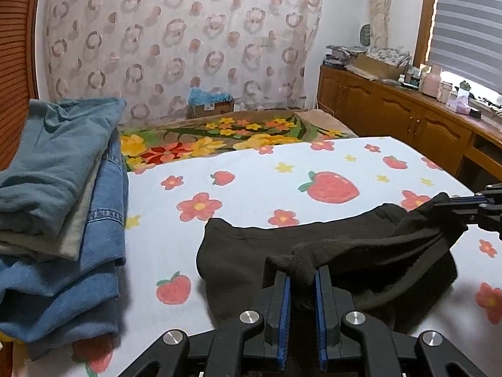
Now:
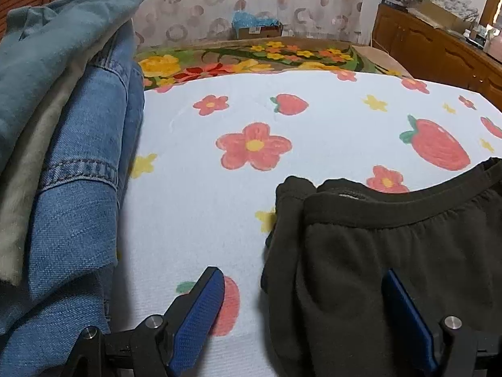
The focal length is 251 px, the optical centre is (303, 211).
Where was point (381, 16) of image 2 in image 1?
[323, 78]
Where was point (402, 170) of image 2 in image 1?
[296, 210]
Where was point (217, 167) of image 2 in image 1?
[177, 221]
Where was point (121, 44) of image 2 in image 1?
[115, 143]
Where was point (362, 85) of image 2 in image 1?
[277, 156]
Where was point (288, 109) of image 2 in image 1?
[222, 181]
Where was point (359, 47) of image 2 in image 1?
[303, 113]
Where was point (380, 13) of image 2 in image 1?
[322, 75]
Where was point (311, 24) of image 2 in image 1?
[260, 96]
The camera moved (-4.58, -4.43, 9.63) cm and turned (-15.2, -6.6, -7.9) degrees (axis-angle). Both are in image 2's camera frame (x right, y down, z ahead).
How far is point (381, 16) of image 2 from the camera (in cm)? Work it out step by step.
Match in image 1: (323, 78)
Lens distortion: too large to triangulate
Estimated depth ≈ 145.8 cm
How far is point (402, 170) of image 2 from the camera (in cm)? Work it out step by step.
Match in image 1: (296, 210)
Lens distortion: too large to triangulate
Estimated depth ≈ 17.8 cm
